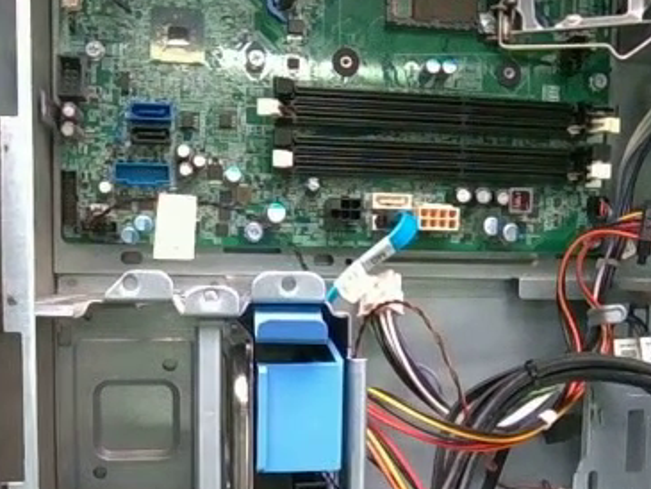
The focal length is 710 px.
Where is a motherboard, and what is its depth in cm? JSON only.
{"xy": [282, 58], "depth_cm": 29.9}
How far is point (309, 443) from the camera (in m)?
0.170
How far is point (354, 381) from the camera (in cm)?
17.9
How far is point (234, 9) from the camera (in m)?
0.295
